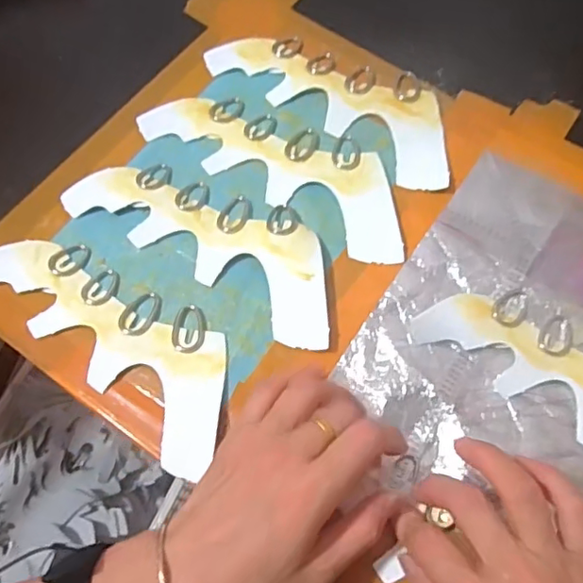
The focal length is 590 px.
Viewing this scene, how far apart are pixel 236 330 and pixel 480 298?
0.160 m

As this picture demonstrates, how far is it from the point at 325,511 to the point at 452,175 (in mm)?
261

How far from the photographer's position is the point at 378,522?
11.76 inches

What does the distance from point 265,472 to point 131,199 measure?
232 mm

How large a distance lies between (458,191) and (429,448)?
0.602ft

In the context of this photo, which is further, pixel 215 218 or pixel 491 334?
pixel 215 218

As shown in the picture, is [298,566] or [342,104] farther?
[342,104]

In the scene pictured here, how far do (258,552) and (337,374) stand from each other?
0.127 meters

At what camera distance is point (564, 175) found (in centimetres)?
42.5

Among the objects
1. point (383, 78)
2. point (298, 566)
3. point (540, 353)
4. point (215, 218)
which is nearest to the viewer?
point (298, 566)

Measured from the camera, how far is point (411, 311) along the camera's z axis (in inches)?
15.07

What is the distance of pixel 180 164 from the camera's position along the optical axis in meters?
0.442

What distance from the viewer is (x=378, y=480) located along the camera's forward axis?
1.117 ft

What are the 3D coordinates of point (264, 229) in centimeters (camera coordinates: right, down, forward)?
(-1.8, -4.1, 40.7)

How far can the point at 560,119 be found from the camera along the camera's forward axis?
1.470 ft

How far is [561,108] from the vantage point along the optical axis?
0.452m

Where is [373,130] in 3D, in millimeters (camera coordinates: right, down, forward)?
(63, -120, 447)

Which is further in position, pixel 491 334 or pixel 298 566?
pixel 491 334

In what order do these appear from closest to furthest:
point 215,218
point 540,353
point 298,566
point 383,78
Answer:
point 298,566, point 540,353, point 215,218, point 383,78

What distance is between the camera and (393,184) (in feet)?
1.394

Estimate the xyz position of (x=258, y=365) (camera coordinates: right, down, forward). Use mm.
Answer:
(-20, 48, 374)

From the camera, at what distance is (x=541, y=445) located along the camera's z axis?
0.343 m

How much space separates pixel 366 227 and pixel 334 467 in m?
0.186
